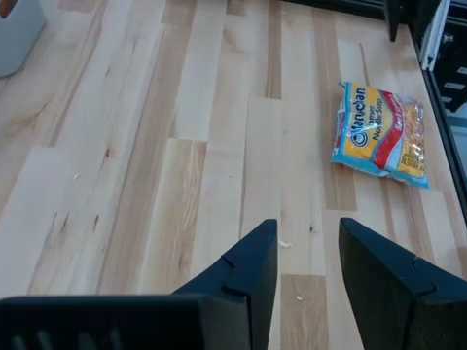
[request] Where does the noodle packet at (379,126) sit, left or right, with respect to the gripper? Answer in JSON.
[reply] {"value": "right"}
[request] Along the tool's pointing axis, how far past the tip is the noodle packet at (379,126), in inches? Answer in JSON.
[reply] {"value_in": 11.0}
